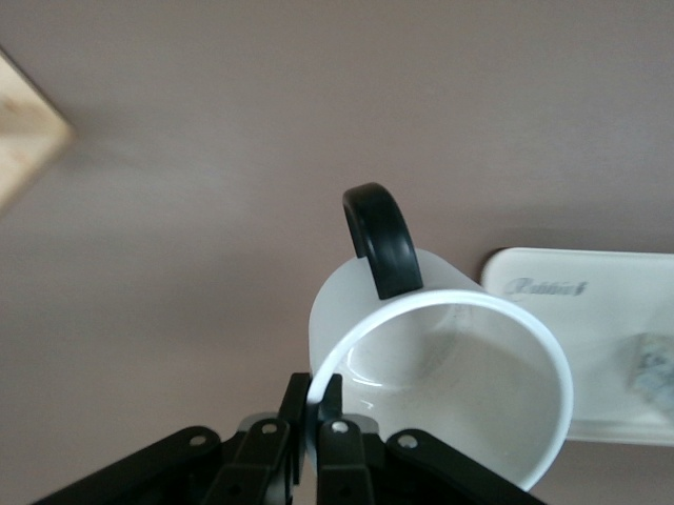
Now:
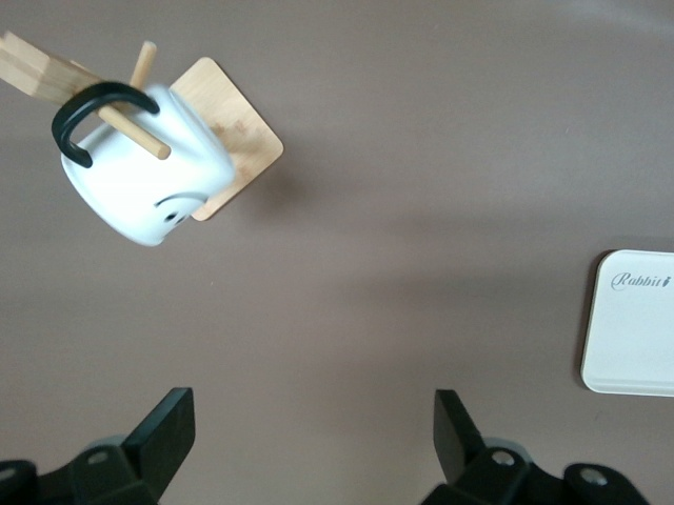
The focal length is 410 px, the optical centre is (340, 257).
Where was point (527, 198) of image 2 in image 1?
[384, 181]
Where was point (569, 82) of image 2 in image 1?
[430, 25]
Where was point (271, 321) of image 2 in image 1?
[75, 342]
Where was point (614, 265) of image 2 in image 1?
[507, 268]
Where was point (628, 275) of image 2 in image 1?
[528, 282]
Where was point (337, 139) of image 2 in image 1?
[134, 114]
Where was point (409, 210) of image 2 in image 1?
[231, 202]
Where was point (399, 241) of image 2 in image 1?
[222, 241]
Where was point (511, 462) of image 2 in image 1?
on the gripper
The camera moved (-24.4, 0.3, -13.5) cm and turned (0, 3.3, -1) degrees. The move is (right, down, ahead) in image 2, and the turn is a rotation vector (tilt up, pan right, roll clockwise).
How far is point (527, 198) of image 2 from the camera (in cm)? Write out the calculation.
Match in image 1: (384, 181)
Lens distortion: small
Without the rotation = (384, 181) rotated by (0, -3.3, 1) degrees = (362, 182)
Disparity in x = 362 - 527 = -165 px
Pixels from centre = 362 - 340 = 22 px
Depth = (focal length × move right - pixels from centre × move ahead) / disparity = (410 × (-24.4) - 22 × (-13.5)) / (-165) = (-10004 - (-297)) / (-165) = -9707 / (-165) = 58.8 cm
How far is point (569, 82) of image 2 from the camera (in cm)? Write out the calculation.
Match in image 1: (430, 25)
Lens distortion: small
Without the rotation = (430, 25) rotated by (0, -3.3, 1) degrees = (410, 29)
Disparity in x = 410 - 569 = -159 px
Pixels from centre = 410 - 340 = 70 px
Depth = (focal length × move right - pixels from centre × move ahead) / disparity = (410 × (-24.4) - 70 × (-13.5)) / (-159) = (-10004 - (-945)) / (-159) = -9059 / (-159) = 57.0 cm
